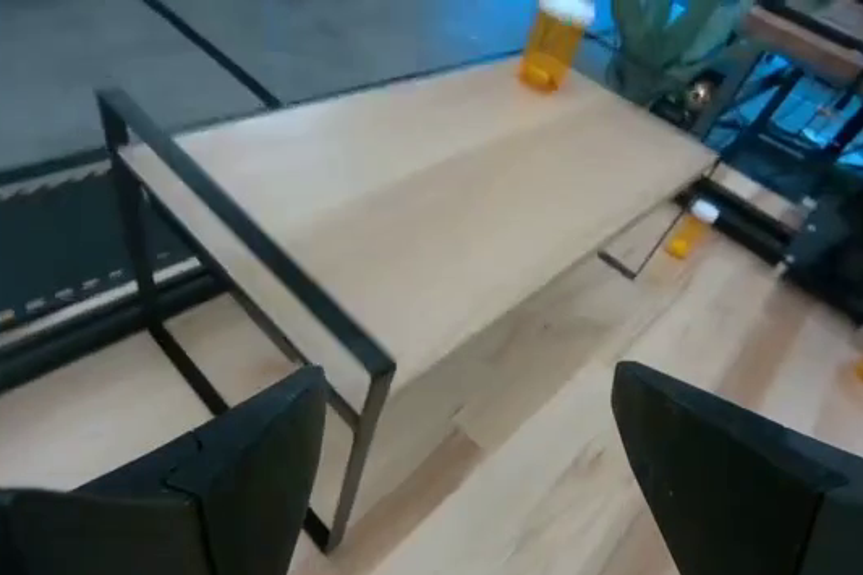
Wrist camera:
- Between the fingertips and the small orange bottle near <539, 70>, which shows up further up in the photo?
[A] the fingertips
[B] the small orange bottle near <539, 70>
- B
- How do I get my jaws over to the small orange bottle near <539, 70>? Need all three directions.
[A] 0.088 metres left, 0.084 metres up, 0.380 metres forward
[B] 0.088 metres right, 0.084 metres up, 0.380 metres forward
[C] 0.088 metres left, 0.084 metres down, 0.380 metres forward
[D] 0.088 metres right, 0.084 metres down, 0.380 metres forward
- B
